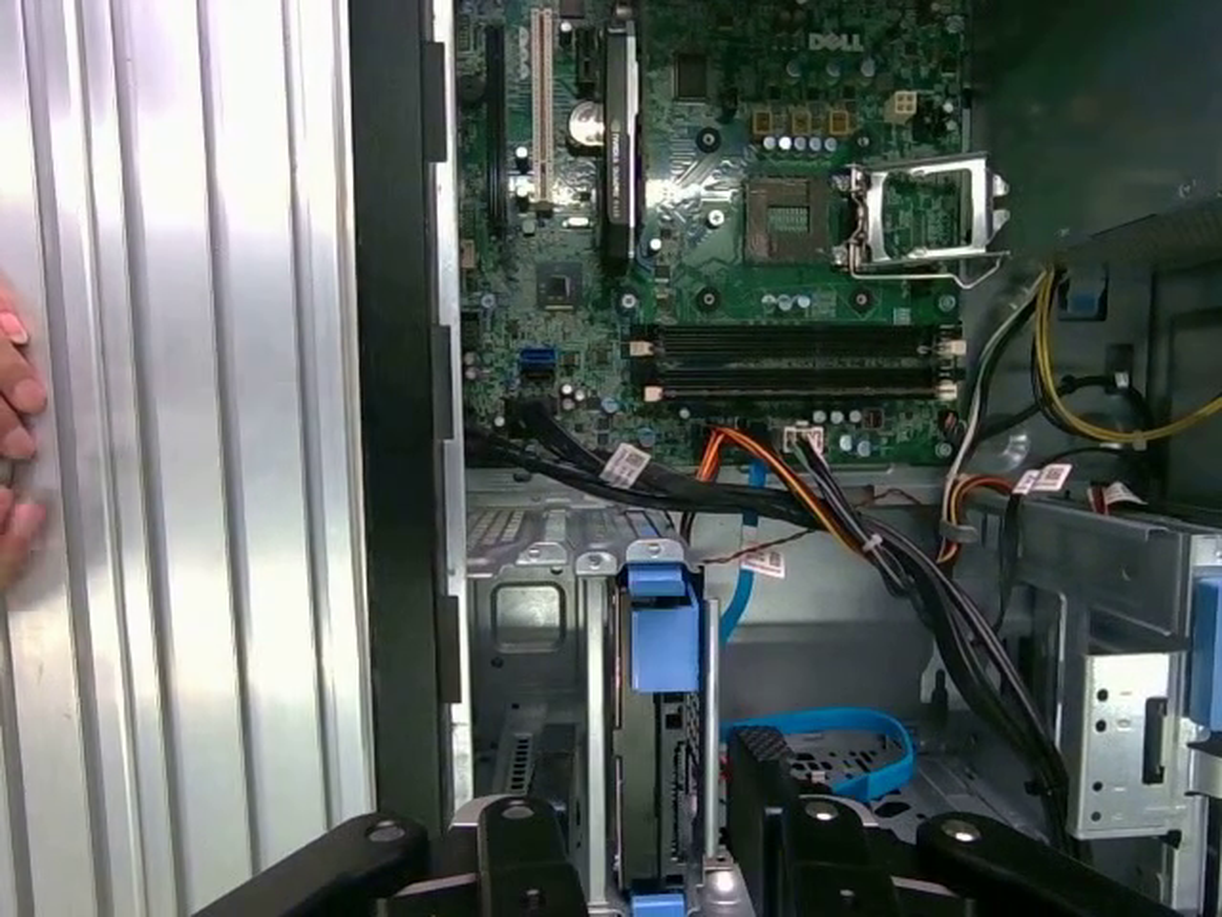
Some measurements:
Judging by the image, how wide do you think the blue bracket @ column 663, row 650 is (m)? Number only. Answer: 0.021
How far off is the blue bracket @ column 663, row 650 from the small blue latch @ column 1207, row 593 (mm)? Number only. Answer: 169
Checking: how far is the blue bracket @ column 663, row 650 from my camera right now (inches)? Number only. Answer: 9.2
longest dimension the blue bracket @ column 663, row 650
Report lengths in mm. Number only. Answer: 41
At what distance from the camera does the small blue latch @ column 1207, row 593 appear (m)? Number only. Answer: 0.231
